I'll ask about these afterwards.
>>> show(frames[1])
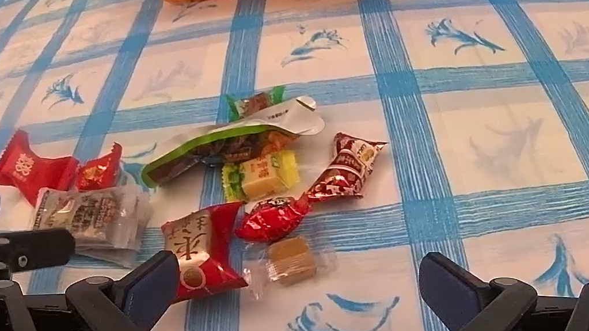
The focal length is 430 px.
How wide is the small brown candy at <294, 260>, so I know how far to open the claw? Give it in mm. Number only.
25
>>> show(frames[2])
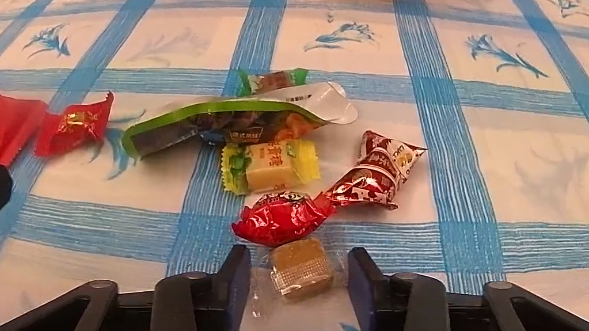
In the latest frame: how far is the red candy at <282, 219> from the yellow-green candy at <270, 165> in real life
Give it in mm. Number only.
34
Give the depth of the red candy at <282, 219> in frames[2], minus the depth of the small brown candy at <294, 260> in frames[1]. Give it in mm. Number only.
-40
